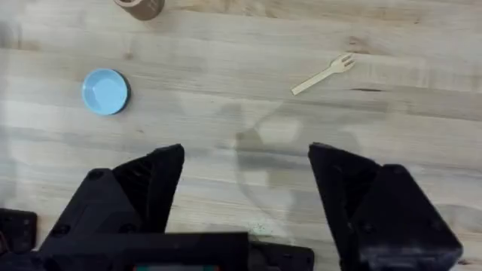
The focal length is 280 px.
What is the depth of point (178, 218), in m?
0.485
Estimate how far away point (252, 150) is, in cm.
47.2
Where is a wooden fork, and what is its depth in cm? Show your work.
Position in the image: (342, 64)
Edges: (292, 89), (352, 58)
Span in pixels = sqrt((352 - 292)^2 + (89 - 58)^2) = 68 px
Physical span: about 11.1 cm
Distance from the camera = focal length * physical span / span in pixels = 280 * 11.1 / 68 = 45.7 cm
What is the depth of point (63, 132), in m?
0.487
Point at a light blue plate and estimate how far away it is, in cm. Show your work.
Position in the image: (104, 87)
Edges: (82, 91), (128, 91)
Span in pixels = 128 - 82 = 46 px
Physical span: about 8.1 cm
Distance from the camera = focal length * physical span / span in pixels = 280 * 8.1 / 46 = 49.3 cm
